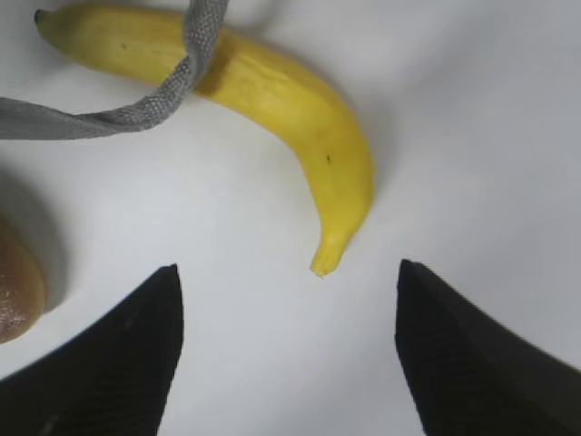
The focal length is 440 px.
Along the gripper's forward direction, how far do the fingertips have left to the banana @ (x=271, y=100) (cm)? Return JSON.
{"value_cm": 11.9}

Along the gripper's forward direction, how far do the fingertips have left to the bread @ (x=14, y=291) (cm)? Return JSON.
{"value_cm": 9.3}

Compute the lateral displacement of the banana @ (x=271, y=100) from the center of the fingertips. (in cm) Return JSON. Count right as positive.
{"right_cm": -0.6}

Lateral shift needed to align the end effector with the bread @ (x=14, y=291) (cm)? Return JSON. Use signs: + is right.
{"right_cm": -13.8}

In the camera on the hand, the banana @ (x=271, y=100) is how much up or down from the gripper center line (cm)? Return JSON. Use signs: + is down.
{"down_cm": -2.8}

